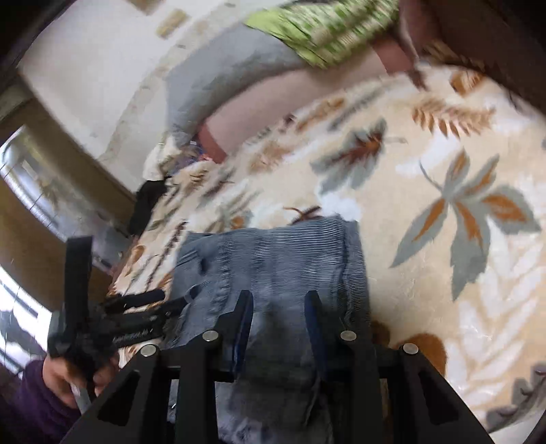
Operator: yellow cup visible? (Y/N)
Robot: N
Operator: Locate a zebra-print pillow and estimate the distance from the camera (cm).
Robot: I can't find the zebra-print pillow in this picture.
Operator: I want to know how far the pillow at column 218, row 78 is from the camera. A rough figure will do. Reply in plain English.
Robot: The picture puts the pillow at column 218, row 78 at a depth of 52 centimetres.
